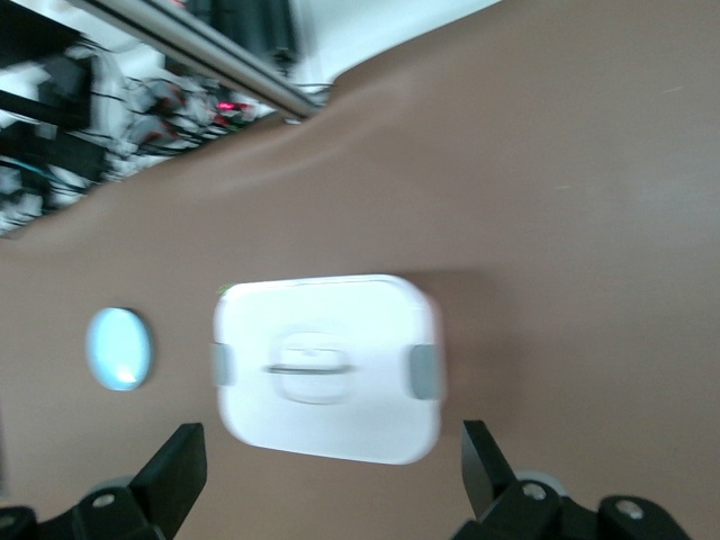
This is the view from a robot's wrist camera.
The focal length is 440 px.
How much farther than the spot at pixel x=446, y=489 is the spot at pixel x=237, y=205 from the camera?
16.9cm.
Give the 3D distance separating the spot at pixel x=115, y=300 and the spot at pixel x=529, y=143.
93.1cm.
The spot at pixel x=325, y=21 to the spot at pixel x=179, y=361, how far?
71.8cm.
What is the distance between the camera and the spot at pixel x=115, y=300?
100.1cm.
